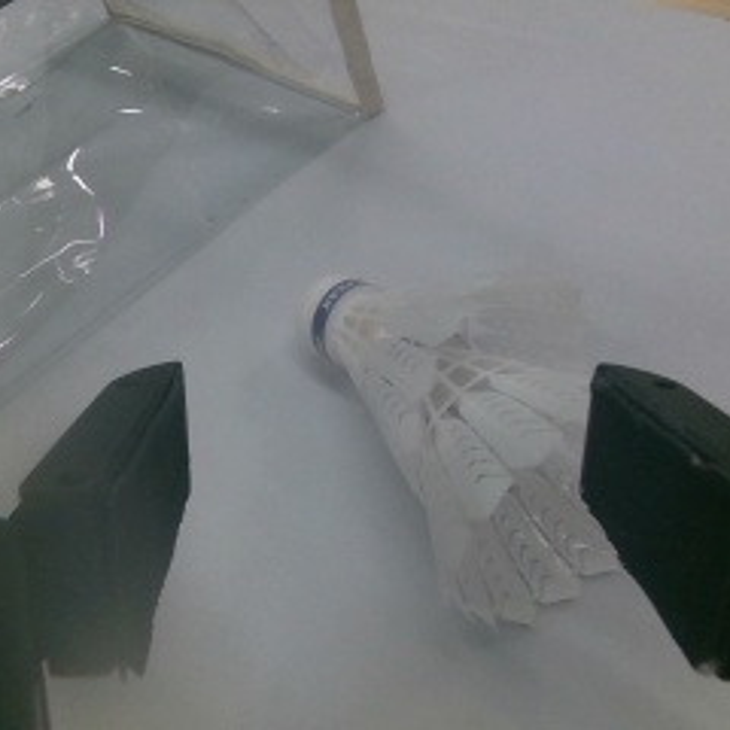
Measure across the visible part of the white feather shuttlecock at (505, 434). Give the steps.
Actual size ≈ 7.9 cm
Edge pixels: (430, 292), (581, 576)
Size in the image = √((581 − 430)² + (576 − 292)²) = 322 px
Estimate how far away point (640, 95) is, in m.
0.255
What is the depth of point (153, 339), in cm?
23.0
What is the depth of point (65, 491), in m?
0.067
